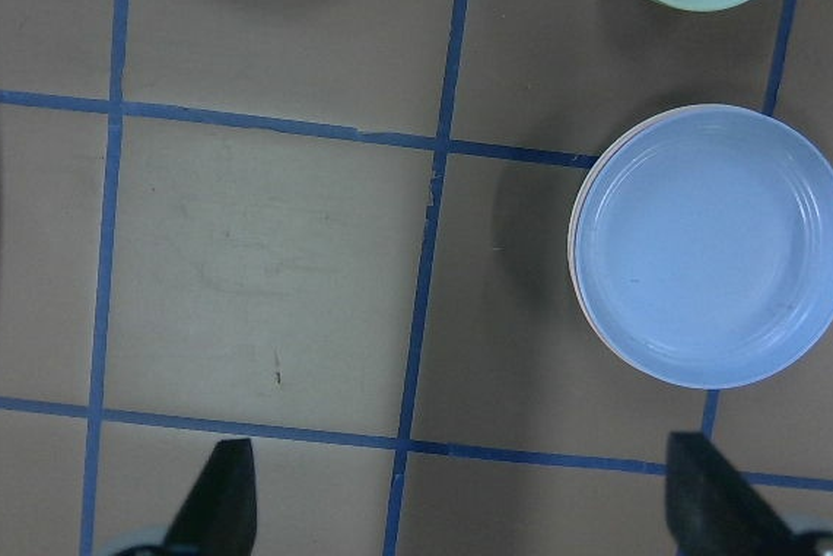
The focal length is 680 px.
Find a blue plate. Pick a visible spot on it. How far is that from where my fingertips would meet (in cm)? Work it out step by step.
Where the fingertips would meet: at (456, 451), depth ≈ 16.0 cm
Blue plate: at (712, 235), depth ≈ 51.9 cm
Forward = object depth − fingertip depth = 51.9 − 16.0 = 35.9 cm
Right of the fingertips ≈ 22.5 cm
Down from the fingertips ≈ -3.7 cm
Total distance = √(forward² + right² + down²) = √(35.9² + 22.5² + (-3.7)²) = 42.5 cm
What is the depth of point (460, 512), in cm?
54.8
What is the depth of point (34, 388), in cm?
52.6
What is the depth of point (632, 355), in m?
0.509
